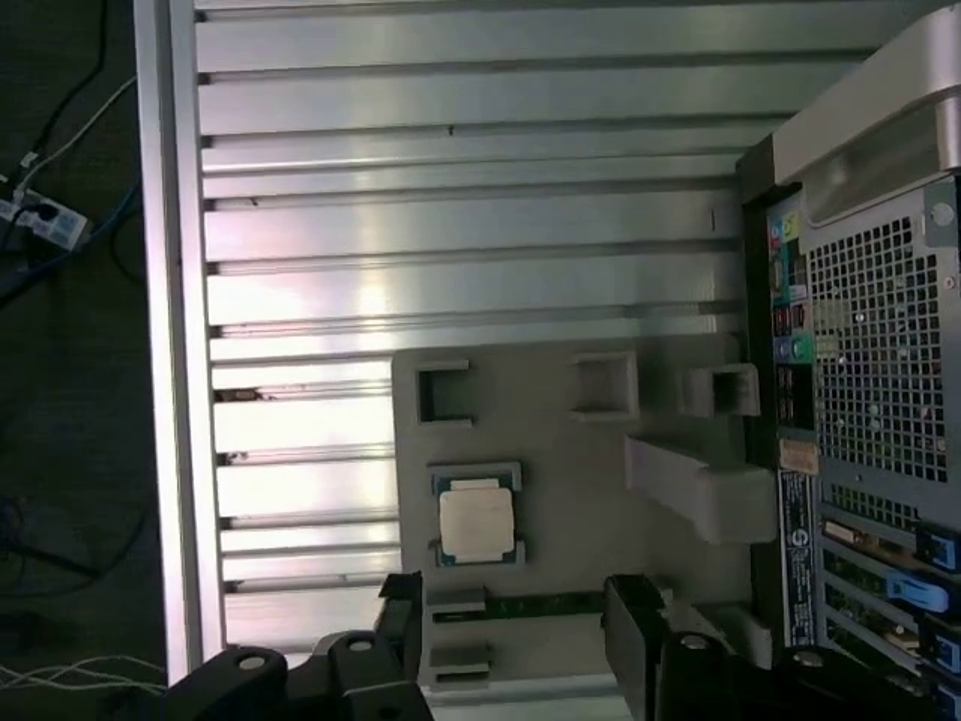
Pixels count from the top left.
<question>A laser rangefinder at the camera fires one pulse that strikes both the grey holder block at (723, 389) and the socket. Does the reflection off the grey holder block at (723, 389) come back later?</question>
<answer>no</answer>
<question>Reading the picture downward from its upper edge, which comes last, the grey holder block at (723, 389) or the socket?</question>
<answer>the grey holder block</answer>
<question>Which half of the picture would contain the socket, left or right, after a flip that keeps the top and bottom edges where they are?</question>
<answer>right</answer>
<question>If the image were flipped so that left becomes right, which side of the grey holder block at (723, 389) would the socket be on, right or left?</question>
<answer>right</answer>
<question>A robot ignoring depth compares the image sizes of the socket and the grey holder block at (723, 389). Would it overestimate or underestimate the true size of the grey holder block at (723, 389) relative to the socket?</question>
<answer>overestimate</answer>
